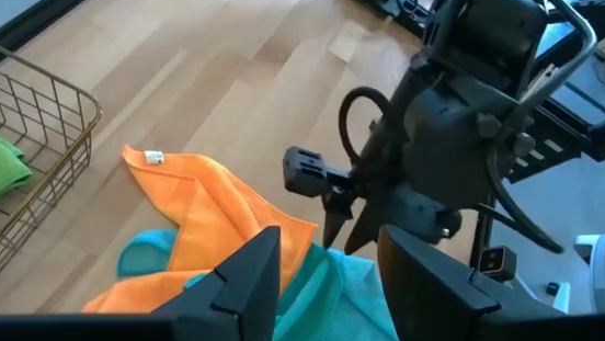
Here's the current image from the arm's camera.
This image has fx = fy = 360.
Operator: What's the depth of the surface at <103, 15> in this frame?
1. 0.89 meters
2. 2.68 meters
3. 1.54 meters
4. 0.51 meters
Robot: 4.
Operator: Depth estimate for the surface at <187, 188>, please.
1. 0.79 meters
2. 0.14 meters
3. 0.44 meters
4. 0.25 meters
Robot: 3.
Operator: in the picture how much farther away the surface at <277, 215> is than the surface at <417, 105>
1. 0.97 meters
2. 0.37 meters
3. 0.22 meters
4. 0.60 meters
Robot: 3.
Operator: Measure the surface at <242, 7> to the surface at <0, 66>, straight line.
1. 1.47 meters
2. 0.58 meters
3. 0.36 meters
4. 0.92 meters
Robot: 3.
Operator: 0.73 meters — is the surface at <0, 66> closer than that to the camera?
1. No
2. Yes
Robot: 2.
